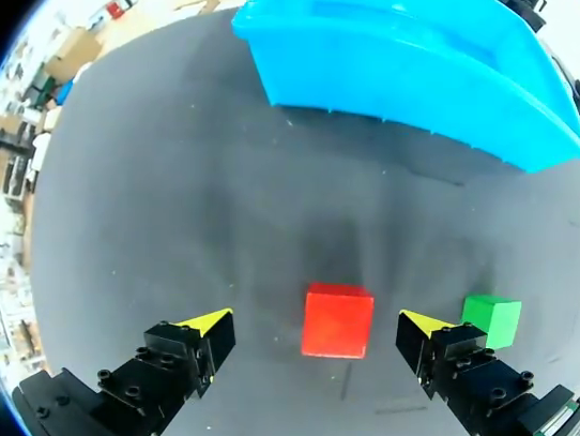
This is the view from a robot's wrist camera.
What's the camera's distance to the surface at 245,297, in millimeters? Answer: The depth of the surface at 245,297 is 121 mm.
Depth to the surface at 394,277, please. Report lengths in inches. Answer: The camera is separated from the surface at 394,277 by 4 in.
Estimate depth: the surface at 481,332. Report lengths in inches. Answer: The distance from the camera to the surface at 481,332 is 2 in.
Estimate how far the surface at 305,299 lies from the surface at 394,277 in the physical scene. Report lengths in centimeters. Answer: The distance from the surface at 394,277 to the surface at 305,299 is 5 cm.
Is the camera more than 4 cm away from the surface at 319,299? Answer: Yes.
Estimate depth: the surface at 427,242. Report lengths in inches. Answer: Looking through the camera, the surface at 427,242 is about 4 in away.
